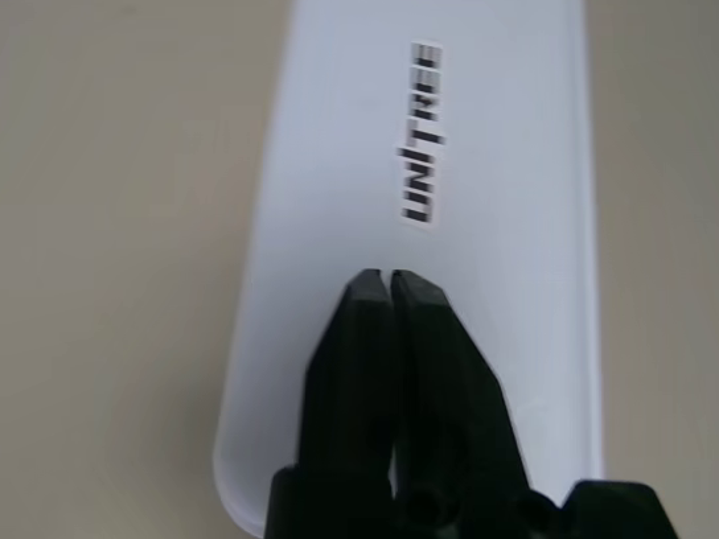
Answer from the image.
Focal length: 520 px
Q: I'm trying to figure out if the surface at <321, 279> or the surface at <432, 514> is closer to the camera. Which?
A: the surface at <432, 514>
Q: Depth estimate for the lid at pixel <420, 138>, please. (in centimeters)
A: 15.8cm
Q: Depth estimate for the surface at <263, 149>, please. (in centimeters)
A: 15.4cm
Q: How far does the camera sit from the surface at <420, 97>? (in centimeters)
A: 16.2cm
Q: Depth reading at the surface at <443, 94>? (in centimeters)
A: 16.3cm
